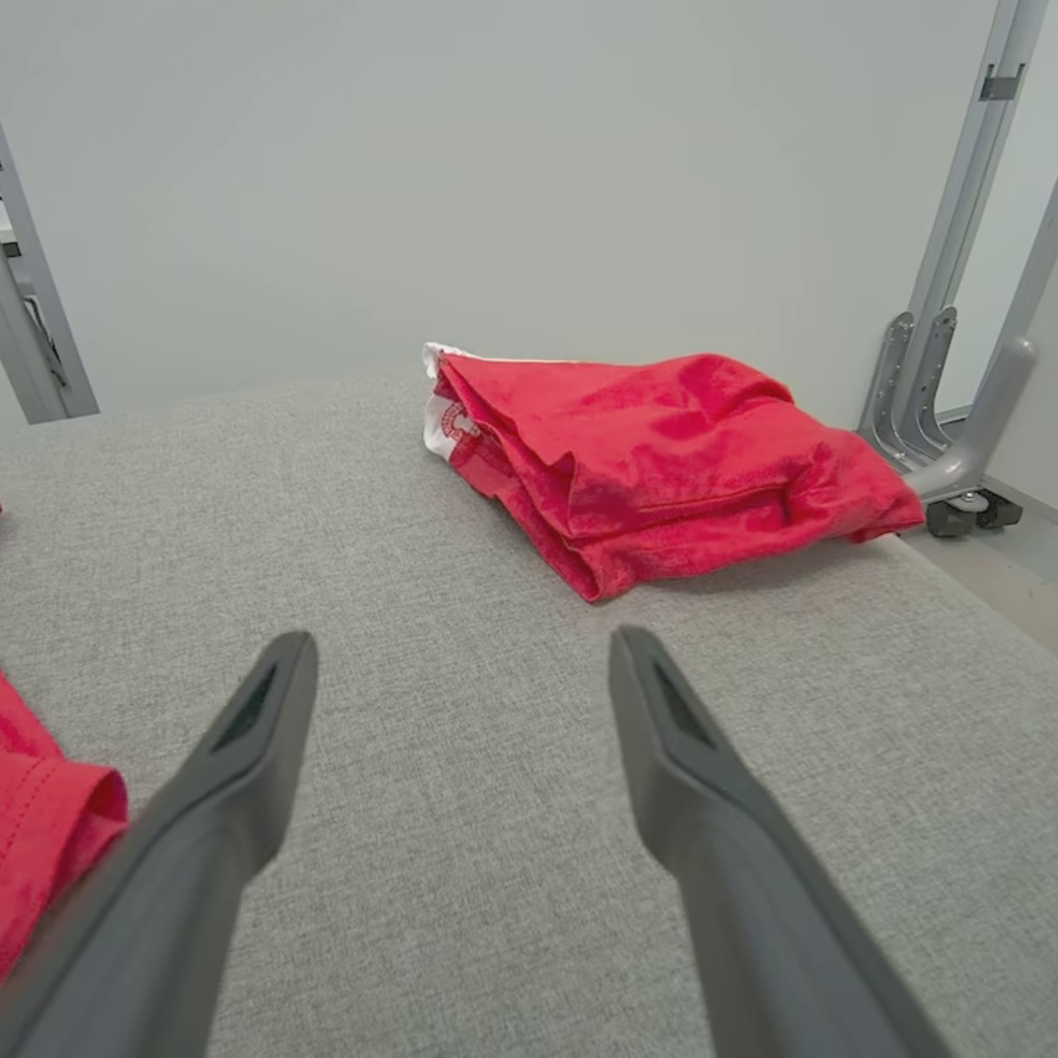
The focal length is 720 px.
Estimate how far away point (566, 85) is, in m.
0.620
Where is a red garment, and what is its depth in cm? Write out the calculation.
Pixel: (664, 475)
Edges: (458, 471), (906, 485)
Span in pixels = sqrt((906 - 458)**2 + (485 - 471)**2) = 448 px
Actual span ~ 18.6 cm
Distance from the camera = focal length * actual span / span in pixels = 720 * 18.6 / 448 = 29.9 cm
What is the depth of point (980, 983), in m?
0.166
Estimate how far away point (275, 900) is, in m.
0.185
